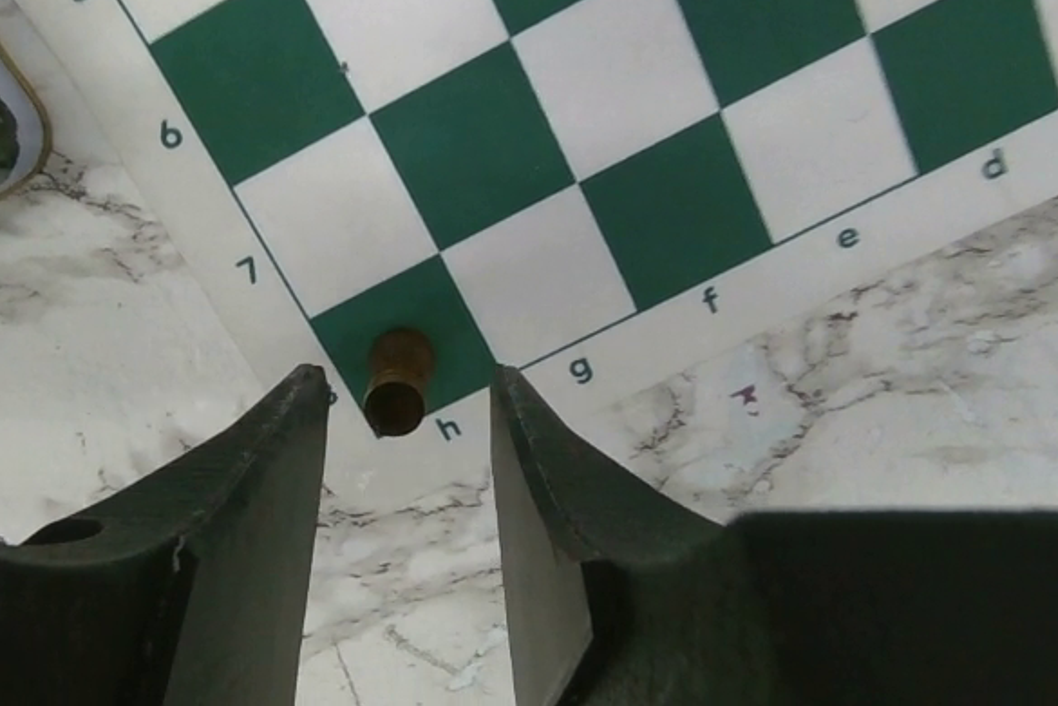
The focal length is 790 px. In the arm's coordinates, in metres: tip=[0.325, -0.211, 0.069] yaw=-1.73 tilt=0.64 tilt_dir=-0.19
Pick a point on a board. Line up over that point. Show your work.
Board: pixel (547, 100)
Where the gripper would land: (409, 313)
Error right in the image: about 0.032 m
Error up in the image: about 0.052 m
Image right, in the arm's axes = (cos(yaw), sin(yaw)) = (cos(-1.73), sin(-1.73)) = (-0.159, -0.987)
Image up, in the arm's axes = (-sin(yaw), cos(yaw)) = (0.987, -0.159)
Move = error right * image right + error up * image up = 0.032 * (-0.159, -0.987) + 0.052 * (0.987, -0.159) = (0.046, -0.040) m
Goal = tip + move = (0.325, -0.211) + (0.046, -0.040) = (0.371, -0.251) m
Length of the move = sqrt(0.046^2 + (-0.040)^2) = 0.061 m
Lined up before moving (within 0.02 m)? 0.061 >= 0.02, so no
